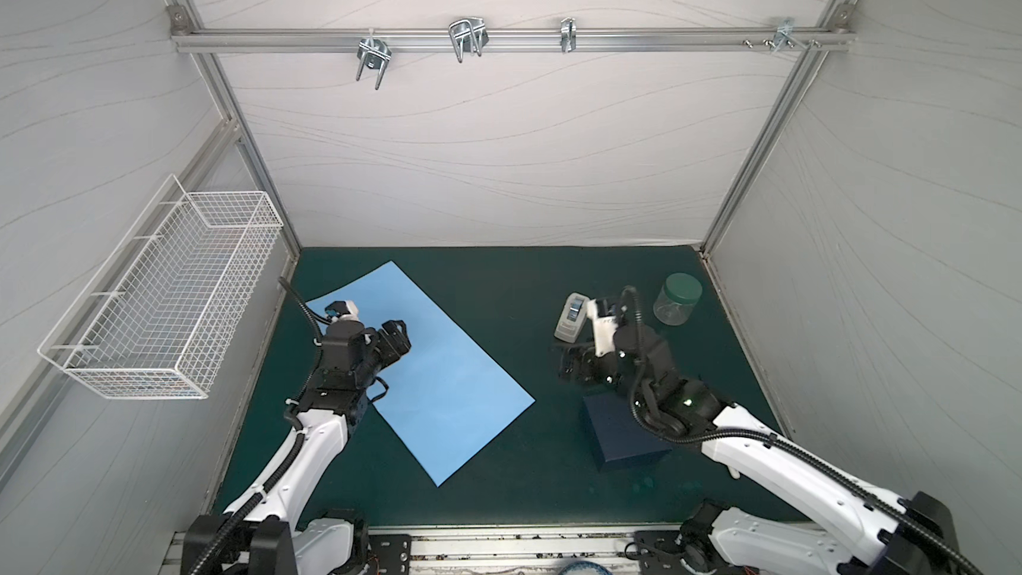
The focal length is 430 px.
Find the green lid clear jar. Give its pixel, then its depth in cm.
(674, 303), 102.8 cm
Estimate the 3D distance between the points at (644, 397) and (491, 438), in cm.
39.7
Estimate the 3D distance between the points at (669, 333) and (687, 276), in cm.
15.7
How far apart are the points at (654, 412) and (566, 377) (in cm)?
16.7
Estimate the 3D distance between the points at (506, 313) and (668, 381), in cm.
54.7
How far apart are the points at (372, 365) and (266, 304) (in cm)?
59.2
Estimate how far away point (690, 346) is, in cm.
105.5
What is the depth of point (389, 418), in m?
0.904
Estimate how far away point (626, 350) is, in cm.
57.8
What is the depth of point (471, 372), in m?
0.998
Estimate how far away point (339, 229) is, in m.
1.228
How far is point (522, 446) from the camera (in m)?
0.884
